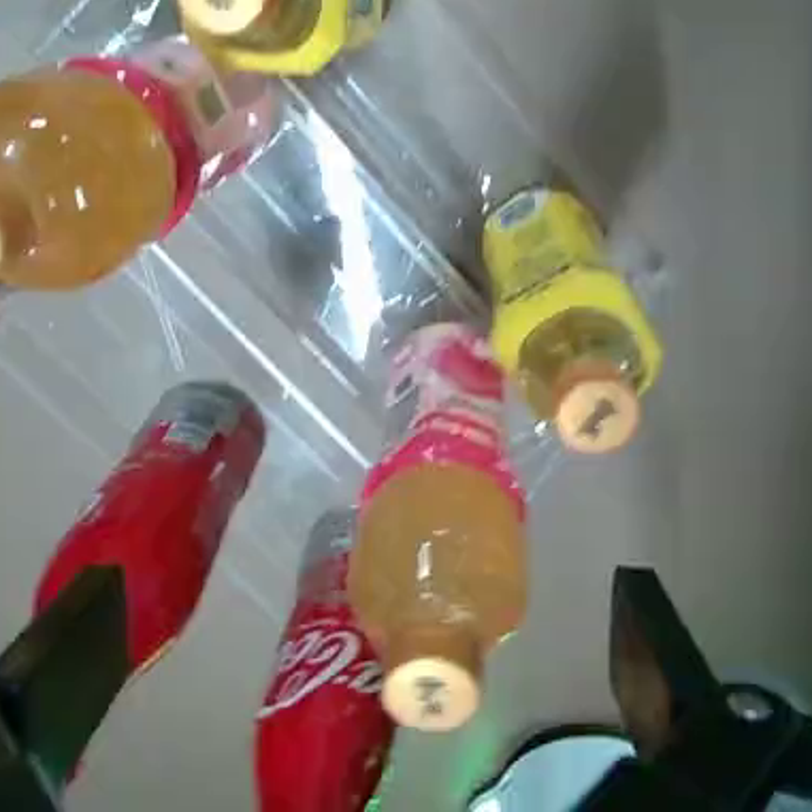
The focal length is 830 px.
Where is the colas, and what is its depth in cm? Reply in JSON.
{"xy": [163, 516], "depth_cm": 28.9}
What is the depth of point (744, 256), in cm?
49.0
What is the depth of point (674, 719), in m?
0.10
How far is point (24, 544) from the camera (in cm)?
60.1
